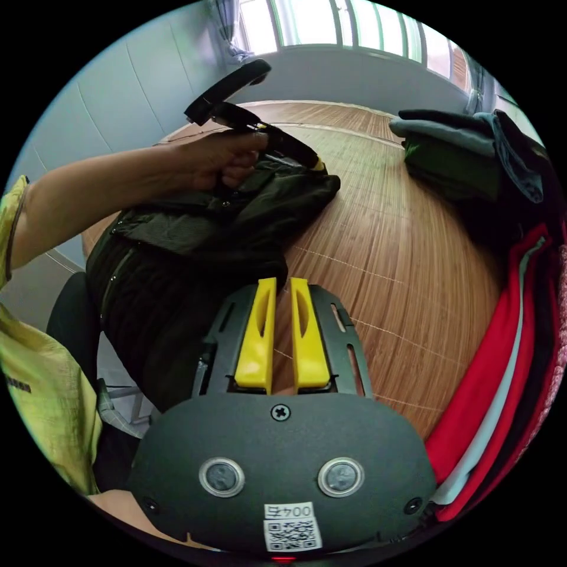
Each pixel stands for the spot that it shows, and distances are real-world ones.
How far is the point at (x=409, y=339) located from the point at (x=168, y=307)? approx 33.8 cm
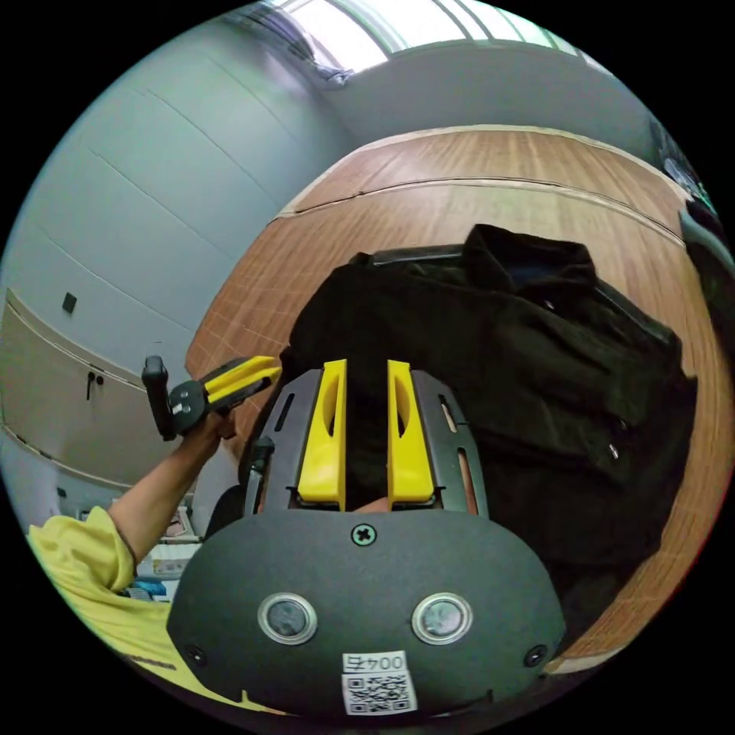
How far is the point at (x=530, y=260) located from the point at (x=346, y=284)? approx 29.8 cm
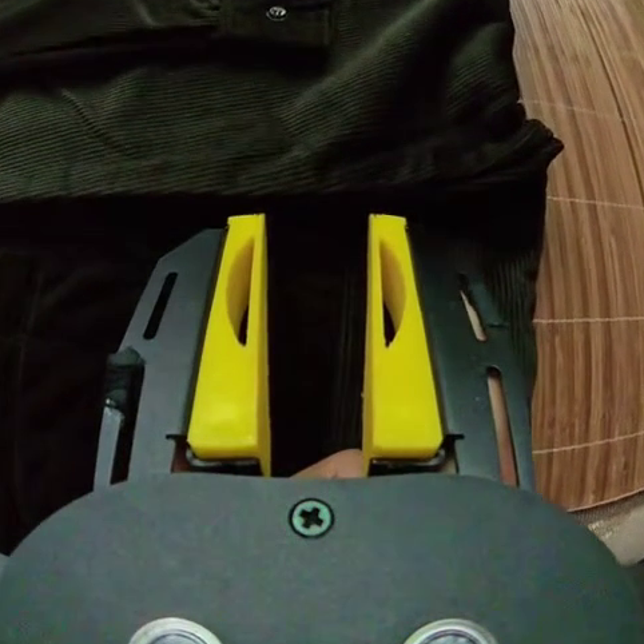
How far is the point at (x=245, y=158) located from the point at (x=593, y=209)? approx 21.7 cm
